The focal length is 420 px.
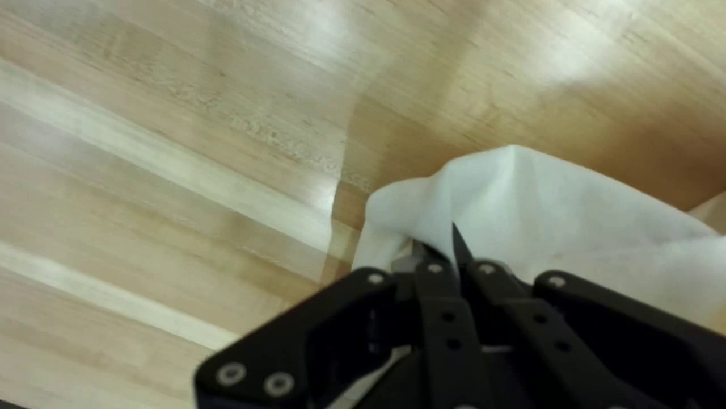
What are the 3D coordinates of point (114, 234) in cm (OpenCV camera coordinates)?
(-16.5, 2.0, 27.6)

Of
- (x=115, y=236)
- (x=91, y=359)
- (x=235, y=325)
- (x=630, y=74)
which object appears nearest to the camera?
(x=630, y=74)

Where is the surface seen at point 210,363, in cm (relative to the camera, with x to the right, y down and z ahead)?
(-3.1, 3.3, 8.6)

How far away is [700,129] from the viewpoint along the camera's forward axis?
0.726 ft

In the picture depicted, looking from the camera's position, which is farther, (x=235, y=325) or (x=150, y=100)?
(x=235, y=325)

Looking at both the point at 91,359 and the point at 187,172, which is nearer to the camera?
the point at 187,172

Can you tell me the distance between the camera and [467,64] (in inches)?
8.29

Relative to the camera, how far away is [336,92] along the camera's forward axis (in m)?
0.221

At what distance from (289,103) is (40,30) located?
0.425 ft

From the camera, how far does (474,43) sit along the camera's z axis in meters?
0.206

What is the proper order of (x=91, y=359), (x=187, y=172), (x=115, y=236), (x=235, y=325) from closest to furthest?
(x=187, y=172) < (x=115, y=236) < (x=235, y=325) < (x=91, y=359)

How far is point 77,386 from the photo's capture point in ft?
1.200

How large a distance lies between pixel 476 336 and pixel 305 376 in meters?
0.037

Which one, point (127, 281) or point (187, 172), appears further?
point (127, 281)

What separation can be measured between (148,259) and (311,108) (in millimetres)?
160

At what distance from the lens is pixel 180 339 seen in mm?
326

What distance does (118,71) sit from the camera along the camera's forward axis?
0.722 feet

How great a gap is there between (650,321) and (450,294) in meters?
0.048

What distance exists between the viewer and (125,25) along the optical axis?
0.685 ft

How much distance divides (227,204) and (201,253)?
4.6 centimetres

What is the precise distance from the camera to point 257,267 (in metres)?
0.285

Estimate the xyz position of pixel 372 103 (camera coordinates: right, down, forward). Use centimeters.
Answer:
(0.4, -5.4, 22.2)

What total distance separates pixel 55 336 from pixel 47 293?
0.049 meters
